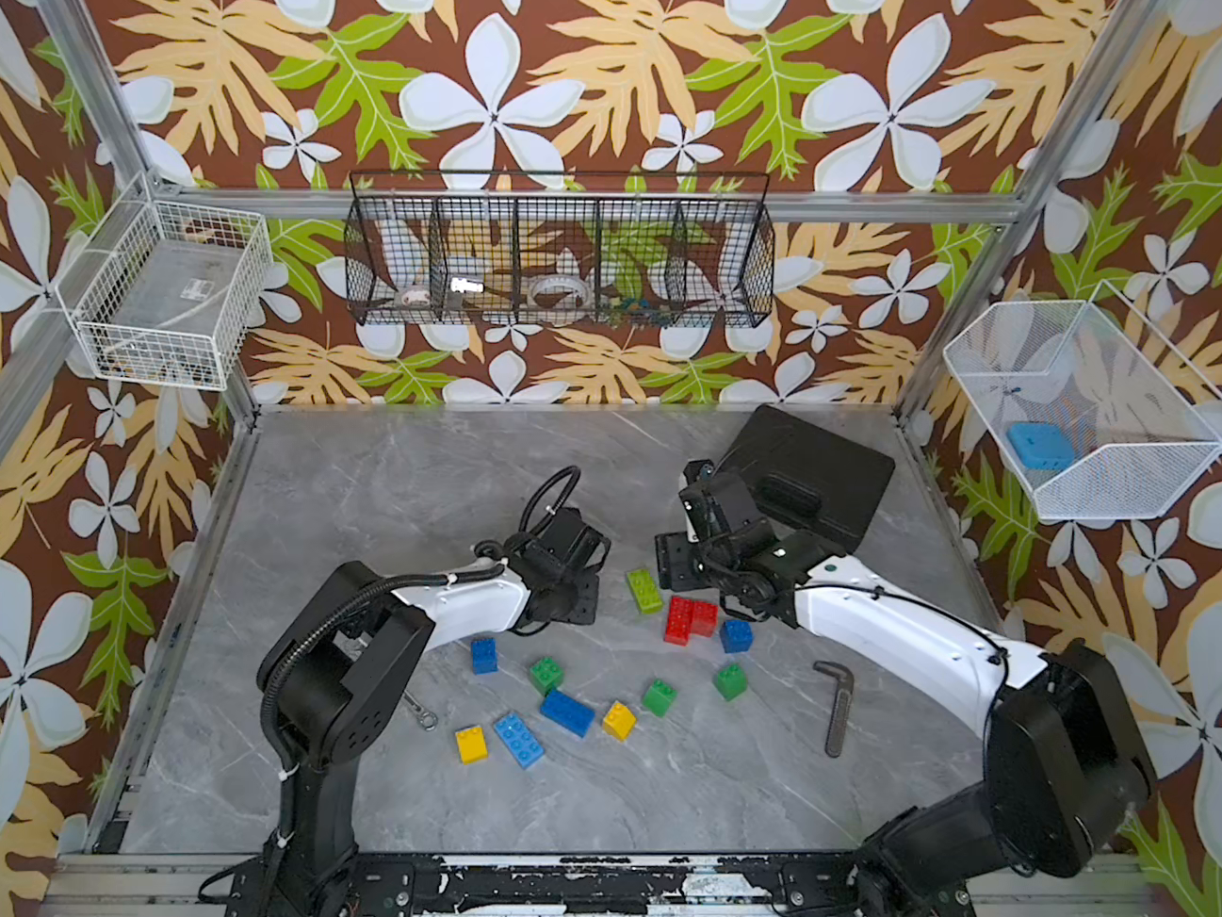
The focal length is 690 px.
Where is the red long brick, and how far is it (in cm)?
(686, 619), 94.9 cm
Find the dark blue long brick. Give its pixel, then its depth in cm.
(578, 716), 87.7 cm
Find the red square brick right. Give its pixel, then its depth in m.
(703, 616), 0.939 m
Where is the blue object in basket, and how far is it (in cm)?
(1040, 445), 82.3 cm
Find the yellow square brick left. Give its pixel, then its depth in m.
(472, 745), 0.847 m
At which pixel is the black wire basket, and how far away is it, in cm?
(611, 249), 97.8 cm
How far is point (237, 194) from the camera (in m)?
0.948
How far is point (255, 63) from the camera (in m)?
0.824
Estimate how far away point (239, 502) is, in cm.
111.1
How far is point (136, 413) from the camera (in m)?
0.932
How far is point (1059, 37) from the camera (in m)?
0.809
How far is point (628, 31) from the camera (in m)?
0.796
